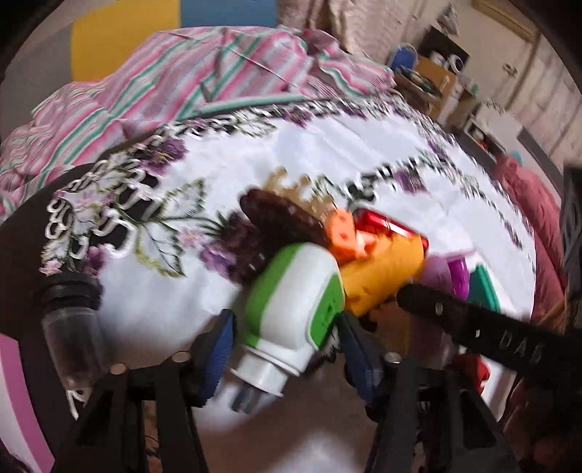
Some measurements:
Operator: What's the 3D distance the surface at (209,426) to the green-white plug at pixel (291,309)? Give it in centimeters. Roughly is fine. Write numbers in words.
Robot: Nine centimetres.
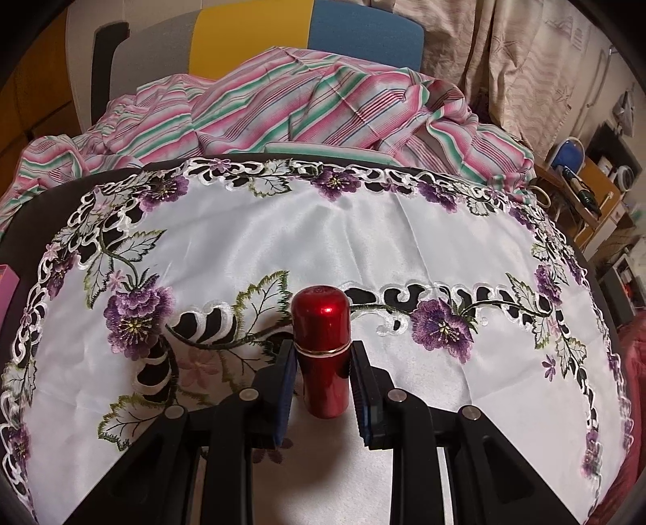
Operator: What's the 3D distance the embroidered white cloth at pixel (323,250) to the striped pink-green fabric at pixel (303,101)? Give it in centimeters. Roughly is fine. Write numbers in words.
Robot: Thirty-eight centimetres.
